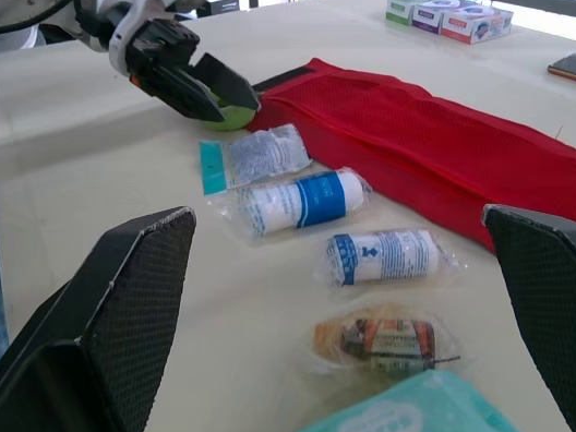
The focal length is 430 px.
pixel column 523, row 303 camera depth (inches): 3.4
Euclidean pixel column 162, row 324–pixel column 32, row 214 (inches): 12.0
real distance pixel column 523, row 303 to pixel column 307, row 154 (inches): 11.1
camera-to-pixel column 32, row 214 distance (inches): 13.0
pixel column 318, row 393-pixel column 393, row 276 closer to camera: pixel column 318, row 393
